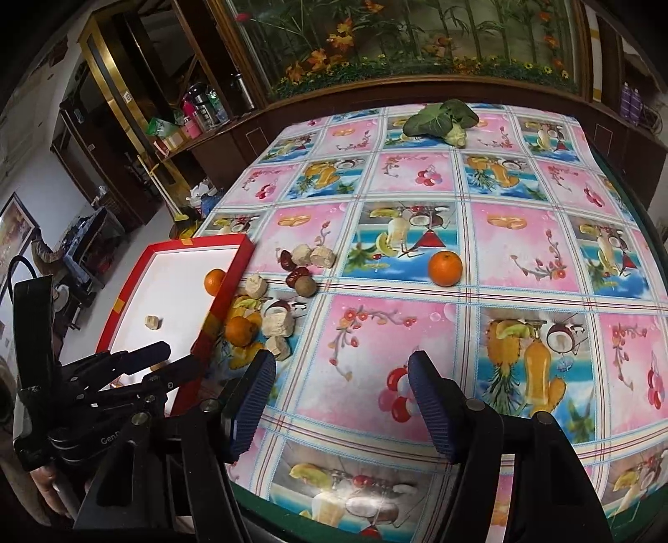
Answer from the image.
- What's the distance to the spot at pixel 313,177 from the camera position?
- The depth is 43.5 centimetres.
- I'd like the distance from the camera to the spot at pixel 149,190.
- The camera is 293.6 centimetres from the spot at pixel 149,190.
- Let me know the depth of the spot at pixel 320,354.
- The spot at pixel 320,354 sits about 23.7 centimetres away.
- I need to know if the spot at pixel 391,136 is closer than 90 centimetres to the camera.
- yes
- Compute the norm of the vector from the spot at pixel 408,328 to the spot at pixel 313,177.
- About 33.4 centimetres, straight-line.
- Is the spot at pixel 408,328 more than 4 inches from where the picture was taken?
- yes
